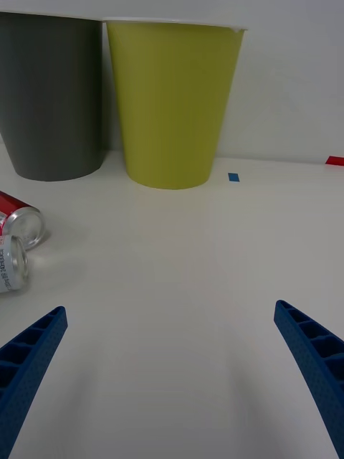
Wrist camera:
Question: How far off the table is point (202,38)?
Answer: It's 21.4 cm up.

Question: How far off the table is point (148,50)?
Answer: It's 19.7 cm up.

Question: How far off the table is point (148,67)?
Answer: It's 17.8 cm up.

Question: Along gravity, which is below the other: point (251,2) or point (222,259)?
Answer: Point (222,259) is lower.

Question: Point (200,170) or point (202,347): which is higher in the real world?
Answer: Point (200,170) is higher.

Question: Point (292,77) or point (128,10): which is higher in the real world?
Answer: Point (128,10) is higher.

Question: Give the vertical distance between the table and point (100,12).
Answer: Its height is 23.9 cm.

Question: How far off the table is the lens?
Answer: The camera is at 21.5 cm.

